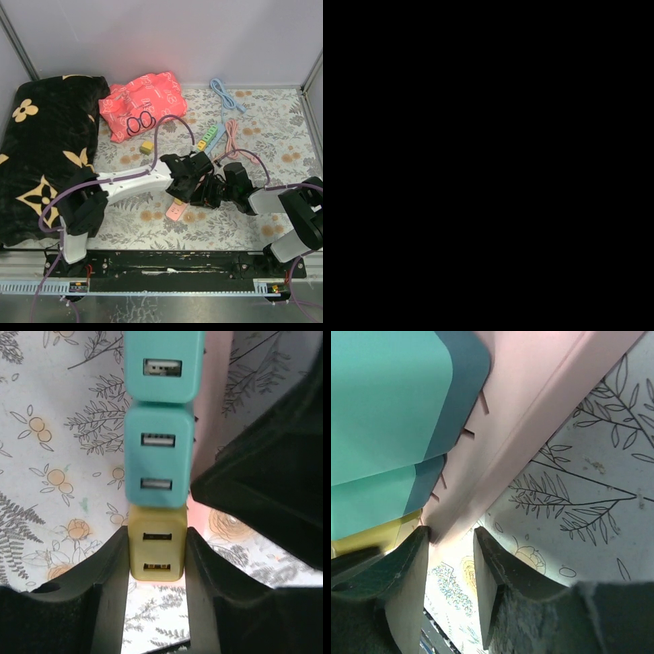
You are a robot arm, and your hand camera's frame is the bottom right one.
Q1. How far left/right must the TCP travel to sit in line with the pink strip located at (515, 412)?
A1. 0.7 in to the right

